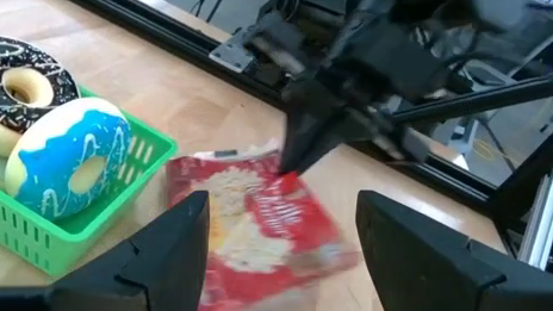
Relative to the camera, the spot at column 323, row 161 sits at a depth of 466 mm.
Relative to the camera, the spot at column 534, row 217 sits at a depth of 482 mm.
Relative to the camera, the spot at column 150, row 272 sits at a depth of 62 mm.
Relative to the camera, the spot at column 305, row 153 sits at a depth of 307 mm.
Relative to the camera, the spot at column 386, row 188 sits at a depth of 482 mm.
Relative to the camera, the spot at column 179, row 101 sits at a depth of 424 mm.
